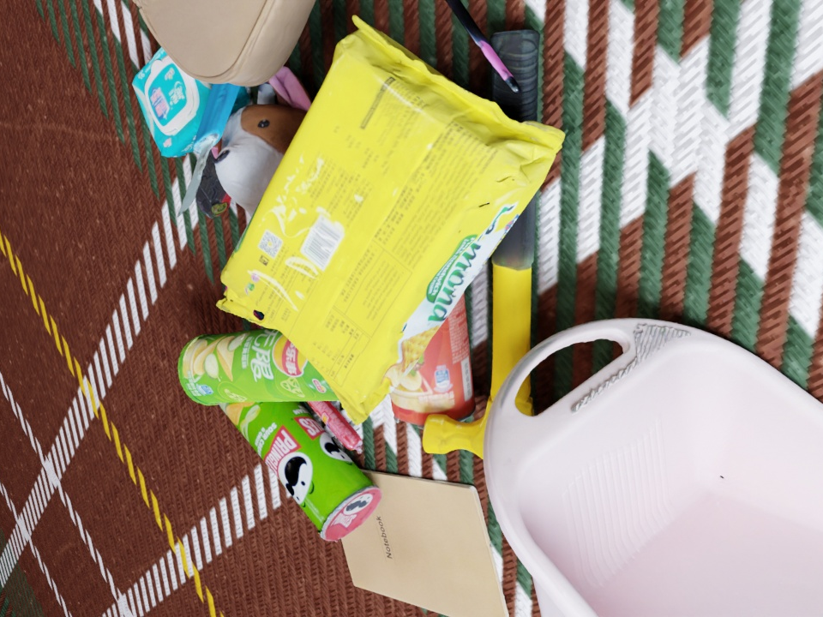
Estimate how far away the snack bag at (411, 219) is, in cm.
53.1
